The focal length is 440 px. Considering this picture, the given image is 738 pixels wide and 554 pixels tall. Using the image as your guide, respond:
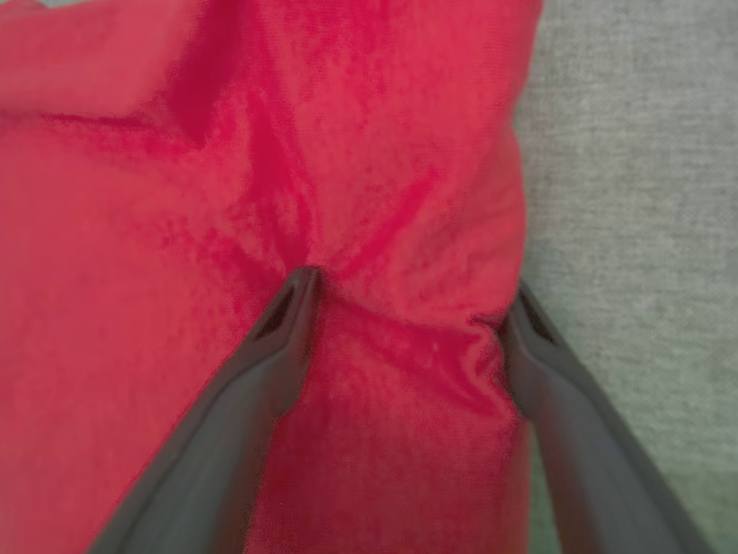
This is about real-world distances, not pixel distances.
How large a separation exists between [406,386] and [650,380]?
5.1 centimetres

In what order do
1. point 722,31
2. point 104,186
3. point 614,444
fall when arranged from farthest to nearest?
point 104,186 → point 722,31 → point 614,444

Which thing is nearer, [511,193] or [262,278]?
[511,193]

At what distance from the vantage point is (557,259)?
91mm

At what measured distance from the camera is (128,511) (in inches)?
2.33

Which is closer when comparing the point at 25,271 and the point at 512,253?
the point at 512,253

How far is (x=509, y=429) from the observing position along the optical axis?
0.09 m

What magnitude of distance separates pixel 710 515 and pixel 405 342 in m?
0.07

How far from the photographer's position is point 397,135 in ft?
0.33

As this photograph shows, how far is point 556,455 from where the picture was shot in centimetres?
7.0

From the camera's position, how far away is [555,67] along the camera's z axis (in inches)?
3.68

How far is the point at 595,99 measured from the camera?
0.296 ft

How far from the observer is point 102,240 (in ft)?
0.41

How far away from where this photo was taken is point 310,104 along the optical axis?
0.11 meters

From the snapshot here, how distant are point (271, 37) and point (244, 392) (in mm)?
89

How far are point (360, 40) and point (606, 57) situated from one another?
0.189 ft

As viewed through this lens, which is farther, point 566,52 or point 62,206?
point 62,206

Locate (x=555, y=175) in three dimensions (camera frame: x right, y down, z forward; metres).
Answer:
(0.041, -0.022, 0.092)

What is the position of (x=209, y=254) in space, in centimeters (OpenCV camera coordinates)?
(-4.1, -0.6, 11.7)

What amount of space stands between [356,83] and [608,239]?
6.9 cm

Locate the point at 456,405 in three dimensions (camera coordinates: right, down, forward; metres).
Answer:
(0.019, 0.028, 0.096)

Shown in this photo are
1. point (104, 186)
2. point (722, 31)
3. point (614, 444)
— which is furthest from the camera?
point (104, 186)

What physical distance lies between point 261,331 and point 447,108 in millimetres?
60
